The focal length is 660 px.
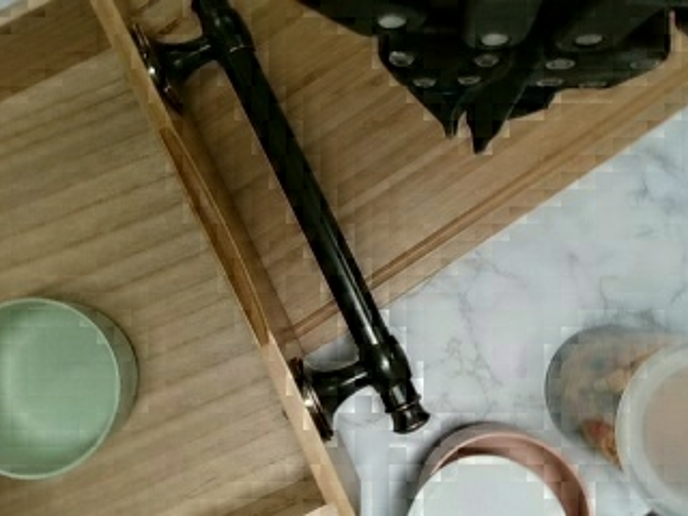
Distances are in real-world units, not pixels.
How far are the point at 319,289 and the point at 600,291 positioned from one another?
208 mm

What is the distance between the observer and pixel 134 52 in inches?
15.14

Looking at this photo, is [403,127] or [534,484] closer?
[534,484]

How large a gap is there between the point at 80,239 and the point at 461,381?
29.2cm

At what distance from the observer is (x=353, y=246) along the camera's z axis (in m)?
0.478

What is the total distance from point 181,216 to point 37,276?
0.358 ft

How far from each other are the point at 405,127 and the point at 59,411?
314 mm

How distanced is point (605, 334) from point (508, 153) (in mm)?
143

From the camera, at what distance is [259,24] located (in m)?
0.485

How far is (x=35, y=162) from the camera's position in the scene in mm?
468

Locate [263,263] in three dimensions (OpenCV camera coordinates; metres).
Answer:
(-0.058, 0.004, 0.477)

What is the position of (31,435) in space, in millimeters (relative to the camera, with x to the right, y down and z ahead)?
(-213, 121, 454)

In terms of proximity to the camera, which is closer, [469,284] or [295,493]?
[295,493]

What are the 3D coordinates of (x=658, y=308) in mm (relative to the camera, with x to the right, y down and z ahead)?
(232, 37, 492)

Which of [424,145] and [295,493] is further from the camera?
[424,145]

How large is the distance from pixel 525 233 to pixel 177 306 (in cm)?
25.8

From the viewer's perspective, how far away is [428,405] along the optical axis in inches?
19.35

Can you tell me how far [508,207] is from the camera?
48.3 centimetres

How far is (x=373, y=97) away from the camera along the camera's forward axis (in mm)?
483

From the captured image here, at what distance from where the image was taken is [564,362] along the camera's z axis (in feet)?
1.529

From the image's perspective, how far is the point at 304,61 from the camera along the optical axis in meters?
0.485
